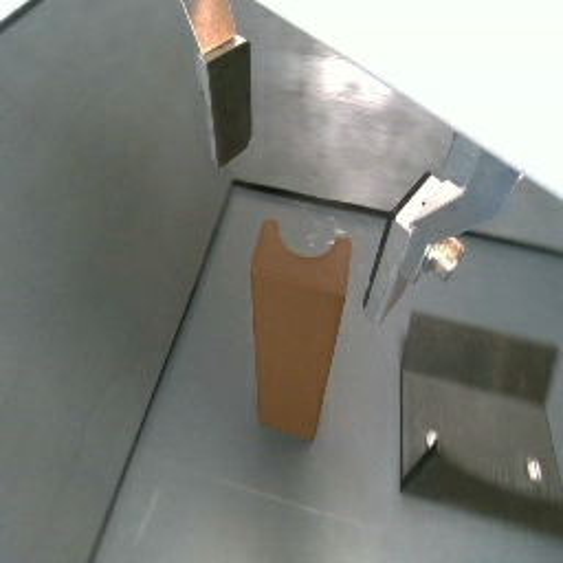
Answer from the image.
What's the range from the camera to the point at x=113, y=155? 30 centimetres
Find the distance between the point at x=471, y=429 and the camera. 28 centimetres
Estimate the distance from the camera to the point at x=221, y=306. 34 centimetres
